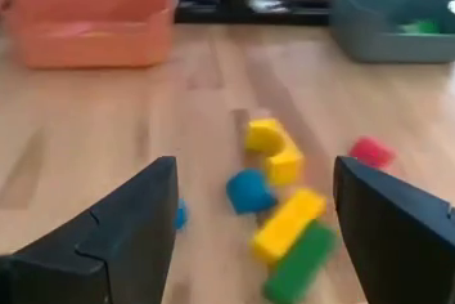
Operator: If the camera were centred on the red block at (369,151) and should pan to centre the green block at (288,281), which pan direction would be an error, right or left?
Robot: right
Operator: Suppose a bug flipped the camera feed horizontally. Would the red block at (369,151) then show up to the left or right of the green block at (288,281)?
Robot: left
